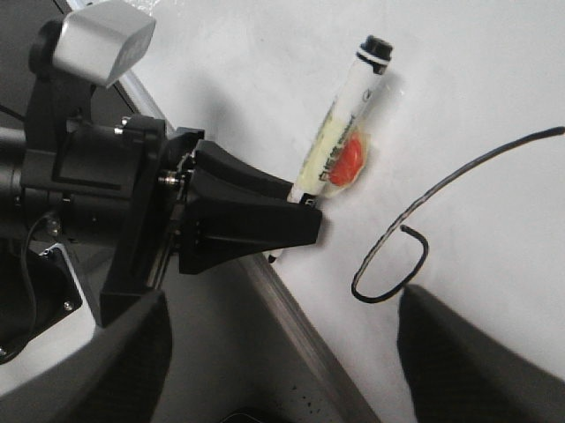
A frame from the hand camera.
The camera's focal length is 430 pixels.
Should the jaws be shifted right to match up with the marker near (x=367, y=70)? Yes
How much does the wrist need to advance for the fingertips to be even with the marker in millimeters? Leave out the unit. 102
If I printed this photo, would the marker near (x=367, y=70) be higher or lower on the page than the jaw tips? Higher
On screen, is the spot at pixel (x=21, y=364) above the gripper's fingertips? No
